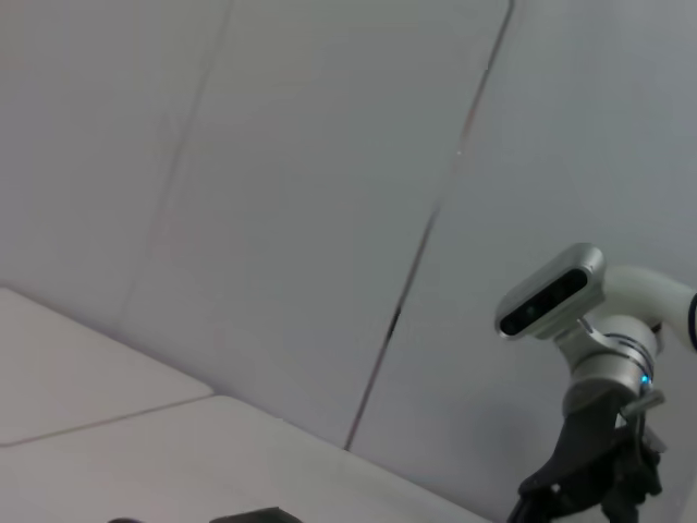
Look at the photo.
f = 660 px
Q1. Out of the surface at (533, 223) and the surface at (159, 487), which one is the farther away? Reply in plain English.
A1. The surface at (533, 223) is the more distant one.

Q2. The surface at (406, 180) closer than the surface at (203, 458)?
A2. Nope

Q3. depth from camera for the surface at (615, 25)
Reply in plain English.
A3. I'd estimate 750 mm.

Q4. Tell me the distance from the viewpoint to the surface at (297, 232). Reply in plain English.
A4. I'd say 851 mm.

